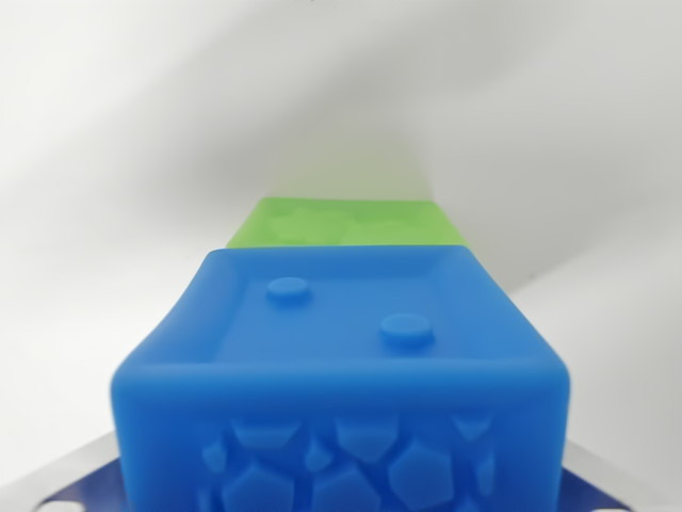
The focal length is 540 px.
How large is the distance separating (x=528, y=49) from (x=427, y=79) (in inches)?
1.10

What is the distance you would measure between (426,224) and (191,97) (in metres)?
0.076

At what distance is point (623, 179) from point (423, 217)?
6.1cm

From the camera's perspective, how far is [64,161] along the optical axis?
0.160m

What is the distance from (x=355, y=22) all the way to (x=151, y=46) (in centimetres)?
5.6

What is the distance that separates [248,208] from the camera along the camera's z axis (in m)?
0.163

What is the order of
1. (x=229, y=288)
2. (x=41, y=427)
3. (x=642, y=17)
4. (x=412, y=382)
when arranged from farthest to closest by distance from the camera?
1. (x=41, y=427)
2. (x=642, y=17)
3. (x=229, y=288)
4. (x=412, y=382)

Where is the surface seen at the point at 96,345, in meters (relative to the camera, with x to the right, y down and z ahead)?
(-0.083, 0.029, 0.178)

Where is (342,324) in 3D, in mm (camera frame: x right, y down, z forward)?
(-1, 10, 81)

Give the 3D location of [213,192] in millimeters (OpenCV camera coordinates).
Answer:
(-41, -19, 162)

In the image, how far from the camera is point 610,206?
6.35 inches

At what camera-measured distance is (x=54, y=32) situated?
0.488 ft

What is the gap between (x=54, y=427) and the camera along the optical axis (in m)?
0.188

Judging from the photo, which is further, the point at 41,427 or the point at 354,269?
the point at 41,427

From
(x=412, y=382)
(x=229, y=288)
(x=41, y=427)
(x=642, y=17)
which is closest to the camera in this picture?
(x=412, y=382)

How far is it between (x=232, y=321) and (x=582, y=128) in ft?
0.395

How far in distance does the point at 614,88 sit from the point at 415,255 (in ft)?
0.290

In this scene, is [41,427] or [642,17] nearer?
[642,17]

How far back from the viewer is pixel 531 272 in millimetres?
168

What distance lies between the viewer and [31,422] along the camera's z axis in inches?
7.40

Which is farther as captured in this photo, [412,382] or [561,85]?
[561,85]

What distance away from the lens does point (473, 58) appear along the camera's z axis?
5.87 inches

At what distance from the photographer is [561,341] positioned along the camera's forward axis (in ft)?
0.575
